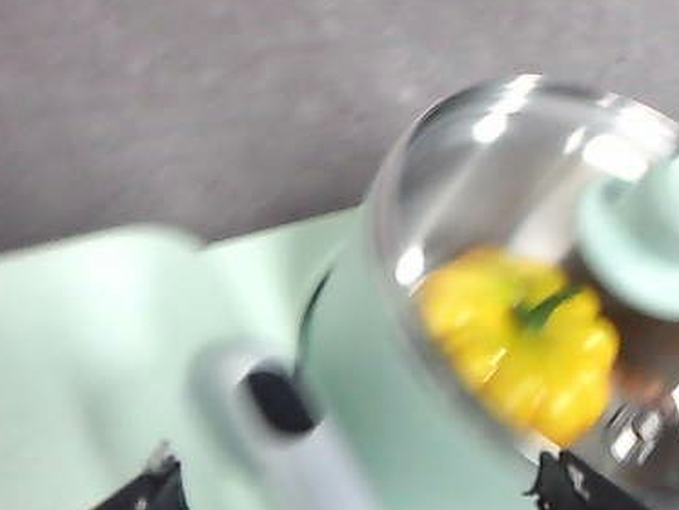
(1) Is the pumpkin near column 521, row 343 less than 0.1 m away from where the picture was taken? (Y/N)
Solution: N
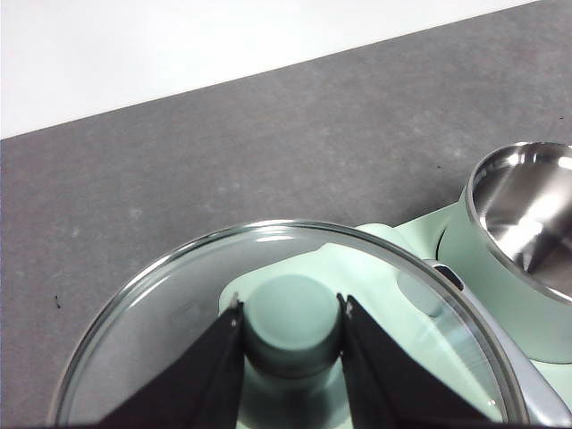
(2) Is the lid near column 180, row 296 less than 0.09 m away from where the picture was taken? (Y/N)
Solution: N
